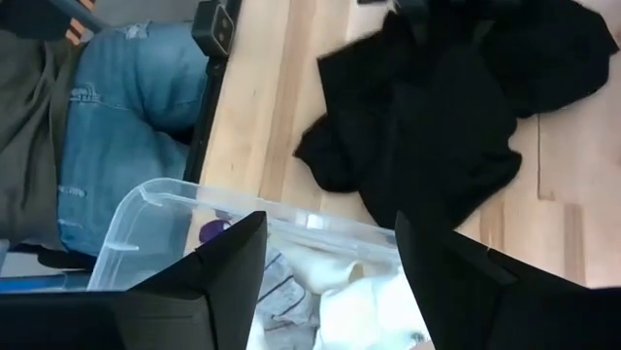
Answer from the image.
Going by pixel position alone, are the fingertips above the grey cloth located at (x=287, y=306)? yes
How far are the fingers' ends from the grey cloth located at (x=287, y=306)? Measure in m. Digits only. 0.184
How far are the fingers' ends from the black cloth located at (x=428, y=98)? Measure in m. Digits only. 0.230
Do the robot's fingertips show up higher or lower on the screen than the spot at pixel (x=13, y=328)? higher
